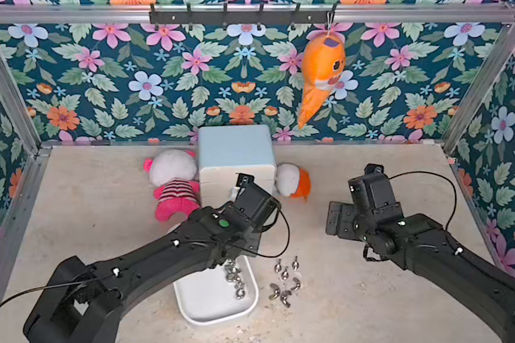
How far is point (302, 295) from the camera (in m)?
0.95
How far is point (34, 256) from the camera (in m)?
1.00
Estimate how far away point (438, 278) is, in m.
0.57
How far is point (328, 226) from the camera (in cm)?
85.0
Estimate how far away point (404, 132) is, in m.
1.25
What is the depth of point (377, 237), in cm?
65.5
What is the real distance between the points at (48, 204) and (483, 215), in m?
1.12
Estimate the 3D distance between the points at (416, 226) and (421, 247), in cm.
5.8
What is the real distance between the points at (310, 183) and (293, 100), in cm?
22.8
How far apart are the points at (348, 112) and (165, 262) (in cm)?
82.1
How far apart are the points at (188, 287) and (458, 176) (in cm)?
82.1
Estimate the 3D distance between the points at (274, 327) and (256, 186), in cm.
36.6
